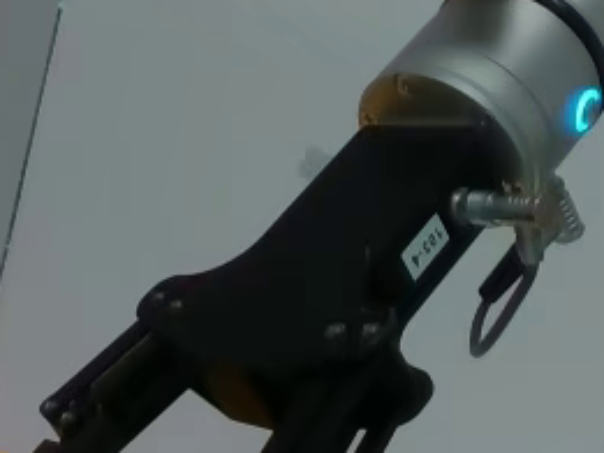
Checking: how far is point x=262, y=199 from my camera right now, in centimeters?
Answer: Approx. 90.0 cm
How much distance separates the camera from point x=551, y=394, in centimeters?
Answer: Approx. 87.0 cm
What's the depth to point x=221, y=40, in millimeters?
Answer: Approx. 907 mm
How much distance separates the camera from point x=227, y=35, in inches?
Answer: Approx. 35.7 in
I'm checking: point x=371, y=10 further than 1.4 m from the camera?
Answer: No
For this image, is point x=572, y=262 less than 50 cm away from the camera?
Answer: No
